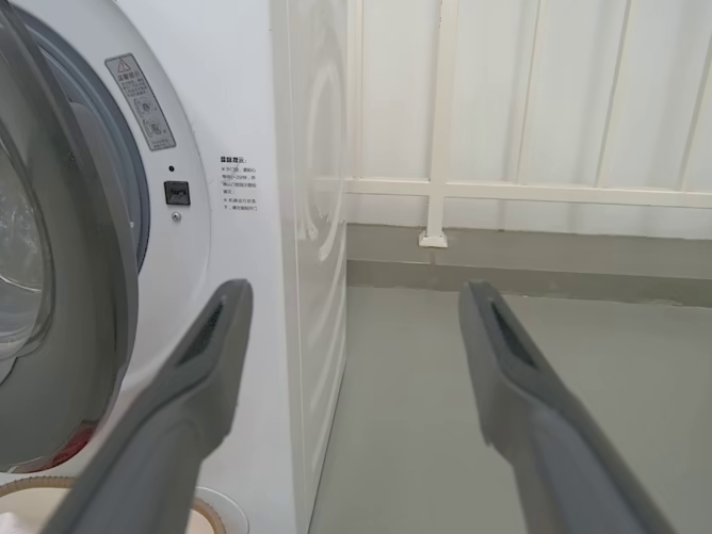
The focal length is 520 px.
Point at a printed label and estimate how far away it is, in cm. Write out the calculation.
Position in the image: (124, 68)
Endpoints: (118, 57), (166, 148)
Span in the image = sqrt((166 - 118)**2 + (148 - 57)**2) = 103 px
Real span ~ 8.4 cm
Distance from the camera = focal length * real span / span in the image = 520 * 8.4 / 103 = 42.4 cm
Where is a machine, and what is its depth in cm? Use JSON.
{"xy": [48, 134], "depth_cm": 32.1}
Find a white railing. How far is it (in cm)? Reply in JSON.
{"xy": [674, 198], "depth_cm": 118.0}
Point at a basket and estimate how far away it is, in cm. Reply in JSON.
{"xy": [29, 497], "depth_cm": 55.0}
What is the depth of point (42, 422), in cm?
43.5
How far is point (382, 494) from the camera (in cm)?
69.2
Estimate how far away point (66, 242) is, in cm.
34.7
